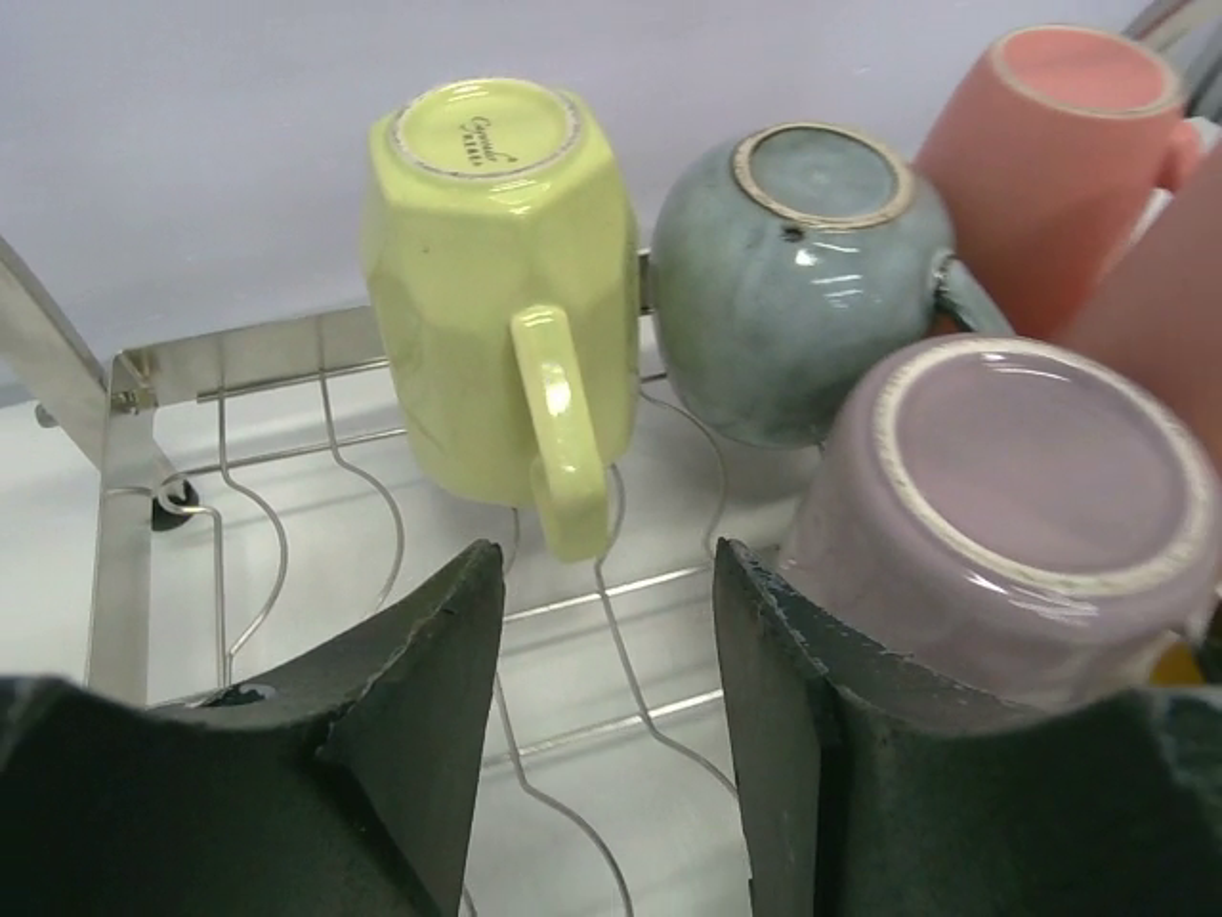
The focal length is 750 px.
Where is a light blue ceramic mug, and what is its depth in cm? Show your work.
Position in the image: (804, 262)
Opposite edges: (663, 351), (941, 201)
Apparent span = sqrt((941 - 663)^2 + (351 - 201)^2) = 316 px
Actual span ≈ 9.5 cm
Depth = focal length * actual span / apparent span = 750 * 9.5 / 316 = 22.5 cm
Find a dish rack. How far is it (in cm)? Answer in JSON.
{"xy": [608, 803], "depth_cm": 24.0}
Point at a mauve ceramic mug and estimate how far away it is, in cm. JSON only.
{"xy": [1007, 520], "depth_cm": 15.3}
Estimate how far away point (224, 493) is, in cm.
31.0
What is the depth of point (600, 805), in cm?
24.0
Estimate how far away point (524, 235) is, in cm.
17.6
